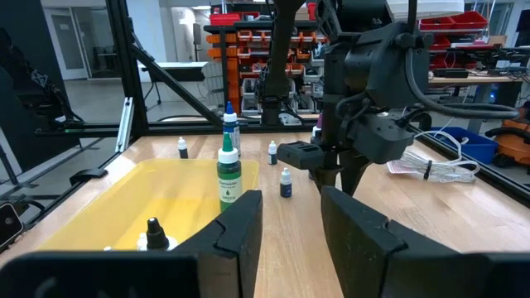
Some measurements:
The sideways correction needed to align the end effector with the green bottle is 6.2 cm to the left.
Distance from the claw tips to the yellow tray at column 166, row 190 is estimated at 37.2 cm.
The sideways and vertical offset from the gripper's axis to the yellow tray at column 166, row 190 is 17.4 cm to the left and 15.9 cm down.
